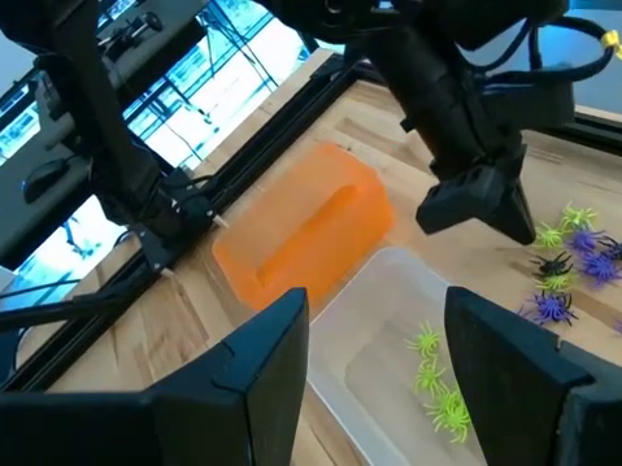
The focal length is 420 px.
the lime green spider near (426, 344) forward offset from the jaw tips along the tool axis ... 208 millimetres
tool tip to the tiny lime green decoration near (559, 283) along axis ... 203 millimetres
gripper aim correction toward the lime green spider near (426, 344) ... 61 millimetres right; 161 millimetres down
lateral move to align with the tiny lime green decoration near (559, 283) ... 161 millimetres right
